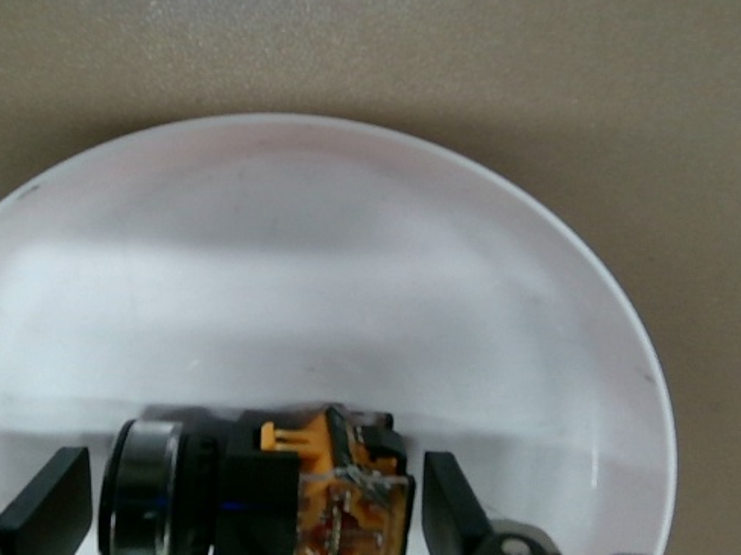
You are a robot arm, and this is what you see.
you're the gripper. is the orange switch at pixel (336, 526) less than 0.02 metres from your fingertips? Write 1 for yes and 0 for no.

0

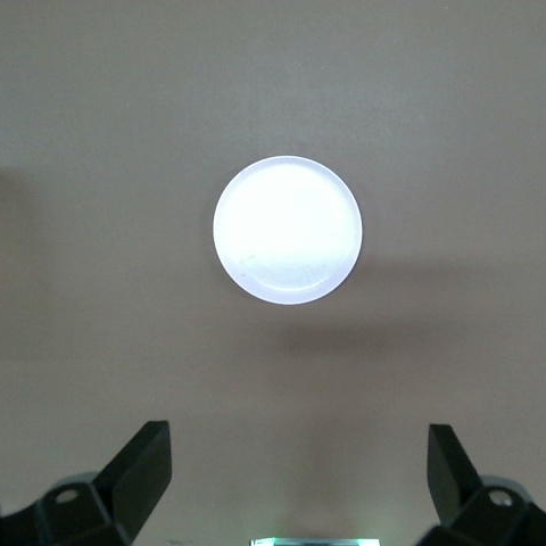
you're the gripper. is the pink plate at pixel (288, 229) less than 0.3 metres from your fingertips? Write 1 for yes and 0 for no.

0

